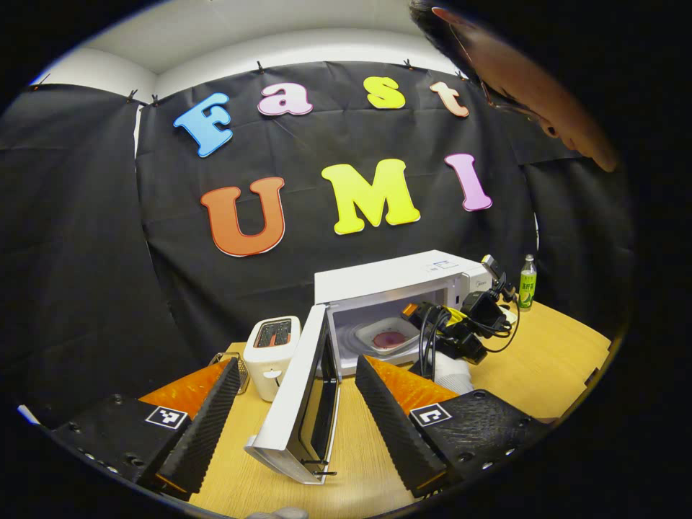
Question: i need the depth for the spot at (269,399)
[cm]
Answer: 39.2

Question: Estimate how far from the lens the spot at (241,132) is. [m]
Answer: 0.704

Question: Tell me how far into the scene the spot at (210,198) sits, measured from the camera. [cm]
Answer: 69.0

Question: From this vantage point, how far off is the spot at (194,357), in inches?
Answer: 27.7

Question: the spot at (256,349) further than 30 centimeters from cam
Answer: yep

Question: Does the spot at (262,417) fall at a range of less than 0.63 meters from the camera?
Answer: yep

